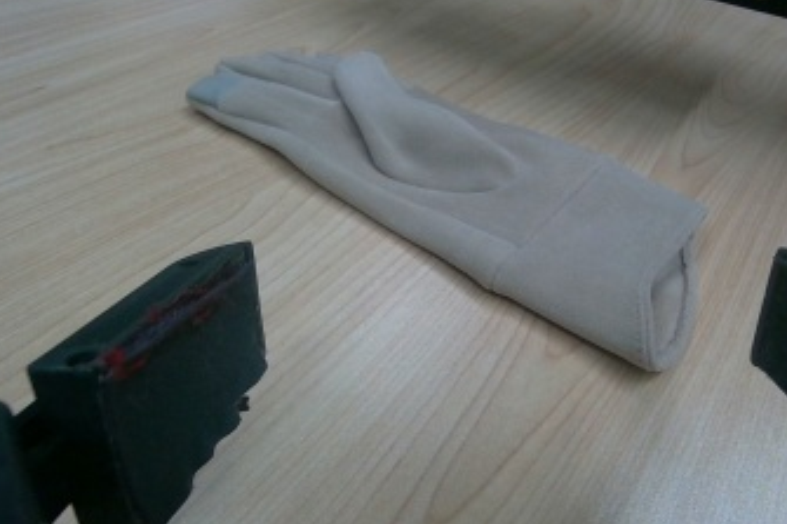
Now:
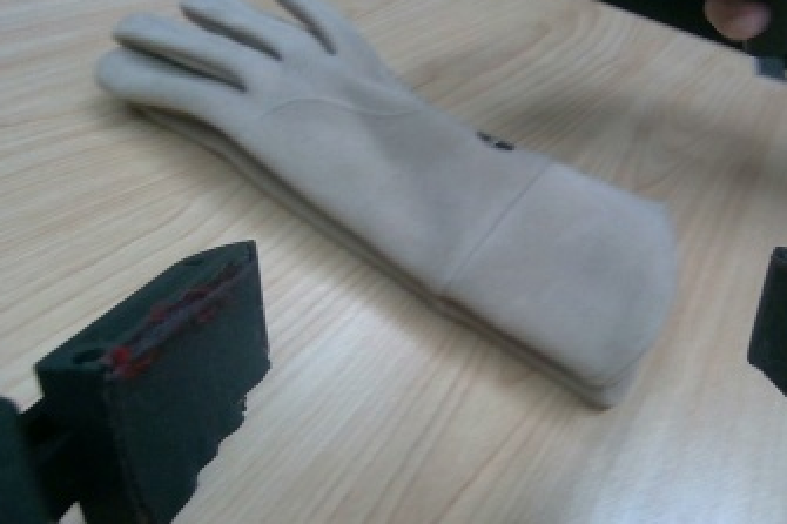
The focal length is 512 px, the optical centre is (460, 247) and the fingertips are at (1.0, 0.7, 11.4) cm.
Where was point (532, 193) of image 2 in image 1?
[575, 192]
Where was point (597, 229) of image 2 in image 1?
[639, 224]
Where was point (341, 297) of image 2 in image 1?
[391, 280]
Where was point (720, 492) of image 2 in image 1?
[773, 464]
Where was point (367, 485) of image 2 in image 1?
[418, 451]
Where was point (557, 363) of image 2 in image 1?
[600, 346]
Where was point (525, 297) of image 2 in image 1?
[568, 289]
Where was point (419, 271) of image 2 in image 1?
[466, 267]
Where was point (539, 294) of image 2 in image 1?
[581, 287]
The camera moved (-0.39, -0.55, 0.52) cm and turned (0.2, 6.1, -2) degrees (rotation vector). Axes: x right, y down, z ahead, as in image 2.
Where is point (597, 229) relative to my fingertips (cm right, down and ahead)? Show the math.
Match in image 1: (639, 224)
Lens distortion: small
Corrected for the turn = (639, 224) rotated by (-0.2, -6.1, 2) degrees = (580, 232)
Disparity in x = 580 - 597 = -17 px
Pixels from centre = 580 - 460 = 120 px
Depth = (focal length * move right - pixels from centre * move ahead) / disparity = (512 * (-0.39) - 120 * 0.52) / (-17) = (-199.68 - 62.4) / (-17) = -262.08 / (-17) = 15.4 cm
Right of the camera = (x - centre x) * depth / focal length = (597 - 460) * 15.4 / 512 = 4.1 cm
Down from the camera = (y - centre y) * depth / focal length = (229 - 247) * 15.4 / 512 = -0.5 cm
Offset = (right, down, depth) - fingertips = (4.1, -0.5, 15.4) - (1.0, 0.7, 11.4) = (3.1, -1.2, 4.0) cm
Between the fingers? no
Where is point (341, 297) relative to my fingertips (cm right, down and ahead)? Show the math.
Match in image 1: (391, 280)
Lens distortion: small
Corrected for the turn = (391, 280) rotated by (-0.2, -6.1, 2) degrees = (333, 279)
Disparity in y = 279 - 297 = -18 px
Pixels from centre = 279 - 247 = 32 px
Depth = (focal length * move down - pixels from centre * move ahead) / disparity = (512 * (-0.55) - 32 * 0.52) / (-18) = (-281.6 - 16.64) / (-18) = -298.24 / (-18) = 16.6 cm
Right of the camera = (x - centre x) * depth / focal length = (341 - 460) * 16.6 / 512 = -3.9 cm
Down from the camera = (y - centre y) * depth / focal length = (297 - 247) * 16.6 / 512 = 1.6 cm
Offset = (right, down, depth) - fingertips = (-3.9, 1.6, 16.6) - (1.0, 0.7, 11.4) = (-4.9, 0.9, 5.2) cm
Between the fingers? no
